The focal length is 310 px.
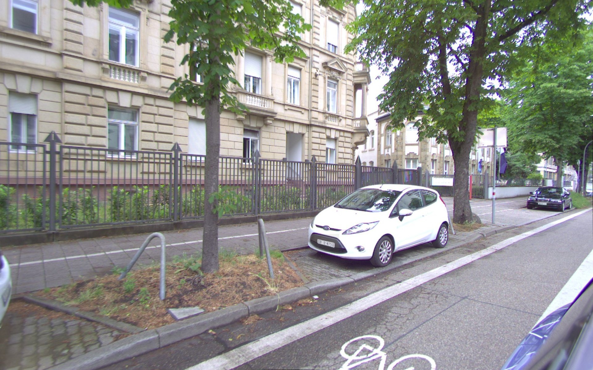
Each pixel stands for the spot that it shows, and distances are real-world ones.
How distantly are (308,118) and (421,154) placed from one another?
15.7 m

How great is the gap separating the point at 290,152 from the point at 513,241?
14056mm

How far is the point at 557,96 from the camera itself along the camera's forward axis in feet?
67.2

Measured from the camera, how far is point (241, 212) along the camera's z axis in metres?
9.38

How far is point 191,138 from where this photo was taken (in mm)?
14537

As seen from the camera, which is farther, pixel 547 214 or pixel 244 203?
pixel 547 214

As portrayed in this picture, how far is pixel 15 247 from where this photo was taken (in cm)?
583

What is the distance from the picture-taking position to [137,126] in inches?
505

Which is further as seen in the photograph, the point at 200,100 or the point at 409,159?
the point at 409,159

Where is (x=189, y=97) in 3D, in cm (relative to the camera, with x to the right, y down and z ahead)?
(-142, -112, 425)

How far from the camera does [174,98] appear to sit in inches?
183

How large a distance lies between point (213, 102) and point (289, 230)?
4.82m

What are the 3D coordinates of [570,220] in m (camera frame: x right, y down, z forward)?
(11.43, 1.56, 12.60)

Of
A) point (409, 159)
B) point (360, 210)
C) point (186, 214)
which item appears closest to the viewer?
point (360, 210)

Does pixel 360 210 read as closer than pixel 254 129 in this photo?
Yes

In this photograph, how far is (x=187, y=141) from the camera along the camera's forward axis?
1425cm

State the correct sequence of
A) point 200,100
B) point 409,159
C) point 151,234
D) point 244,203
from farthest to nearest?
point 409,159
point 244,203
point 151,234
point 200,100

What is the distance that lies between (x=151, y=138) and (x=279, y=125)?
7168 mm

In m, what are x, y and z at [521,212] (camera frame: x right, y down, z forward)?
(11.38, 1.50, 15.23)

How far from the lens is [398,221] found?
594cm

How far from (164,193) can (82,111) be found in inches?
250

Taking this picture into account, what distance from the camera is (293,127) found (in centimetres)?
1840

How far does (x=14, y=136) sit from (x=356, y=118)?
18353 mm
